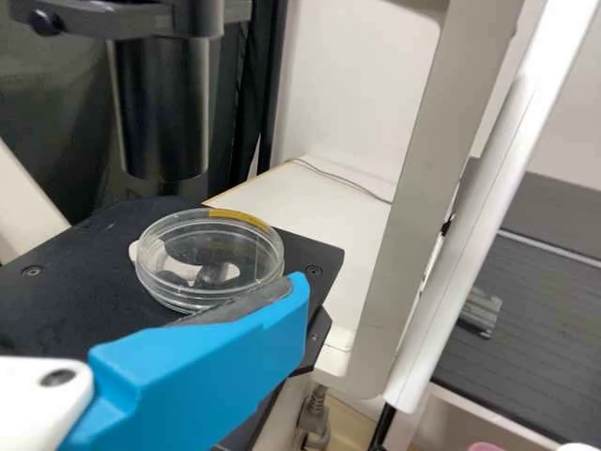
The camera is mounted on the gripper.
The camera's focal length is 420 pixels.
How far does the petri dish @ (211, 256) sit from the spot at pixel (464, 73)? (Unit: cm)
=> 20 centimetres.
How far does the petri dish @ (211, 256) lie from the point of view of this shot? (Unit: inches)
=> 12 inches.
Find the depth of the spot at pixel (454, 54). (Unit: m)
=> 0.15 metres.
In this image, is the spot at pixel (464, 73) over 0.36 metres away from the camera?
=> No.
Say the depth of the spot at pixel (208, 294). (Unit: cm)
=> 25 centimetres.
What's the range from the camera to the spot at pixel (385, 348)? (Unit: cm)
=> 22 centimetres.
